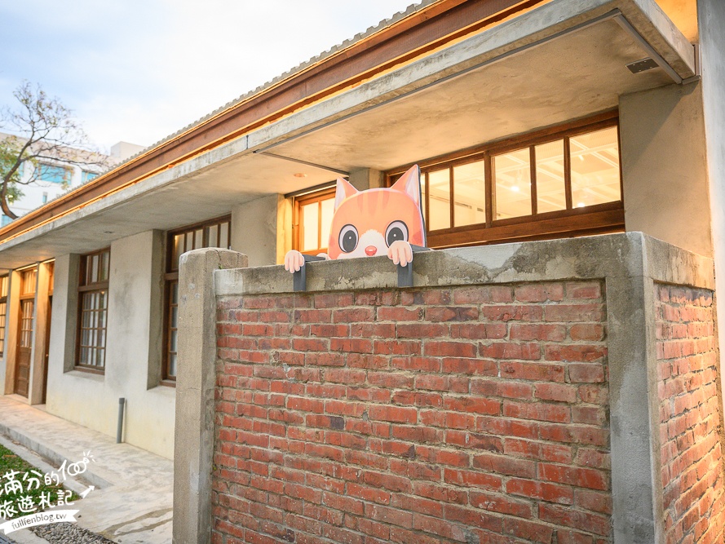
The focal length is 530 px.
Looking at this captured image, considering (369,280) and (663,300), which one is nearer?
(663,300)

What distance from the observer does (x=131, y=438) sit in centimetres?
900

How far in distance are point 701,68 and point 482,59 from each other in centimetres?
156

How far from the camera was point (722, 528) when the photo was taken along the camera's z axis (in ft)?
10.3

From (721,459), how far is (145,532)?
494cm

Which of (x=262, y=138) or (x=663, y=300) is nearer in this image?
(x=663, y=300)

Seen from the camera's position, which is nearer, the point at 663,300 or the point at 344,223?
the point at 663,300

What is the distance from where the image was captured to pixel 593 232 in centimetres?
430

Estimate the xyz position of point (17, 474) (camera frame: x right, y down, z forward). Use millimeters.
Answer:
(-4669, 2737, 7088)

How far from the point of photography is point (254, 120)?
550 centimetres

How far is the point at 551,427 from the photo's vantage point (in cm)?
247

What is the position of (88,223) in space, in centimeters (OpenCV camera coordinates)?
(-441, -79, 844)

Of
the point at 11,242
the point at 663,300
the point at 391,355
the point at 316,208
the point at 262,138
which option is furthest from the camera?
the point at 11,242

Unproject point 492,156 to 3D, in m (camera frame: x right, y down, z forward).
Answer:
(1.22, -1.09, 4.99)

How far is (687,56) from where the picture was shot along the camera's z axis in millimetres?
3414

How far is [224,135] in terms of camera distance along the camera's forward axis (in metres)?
5.84

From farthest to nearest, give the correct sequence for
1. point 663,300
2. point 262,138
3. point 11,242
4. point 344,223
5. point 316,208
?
point 11,242
point 316,208
point 262,138
point 344,223
point 663,300

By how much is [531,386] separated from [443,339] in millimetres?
516

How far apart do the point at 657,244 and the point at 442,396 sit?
4.22 feet

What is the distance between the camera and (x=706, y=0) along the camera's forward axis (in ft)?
12.8

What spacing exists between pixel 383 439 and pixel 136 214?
6.24 m

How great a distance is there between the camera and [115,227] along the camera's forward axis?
29.3 feet

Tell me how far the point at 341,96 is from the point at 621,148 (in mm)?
2176
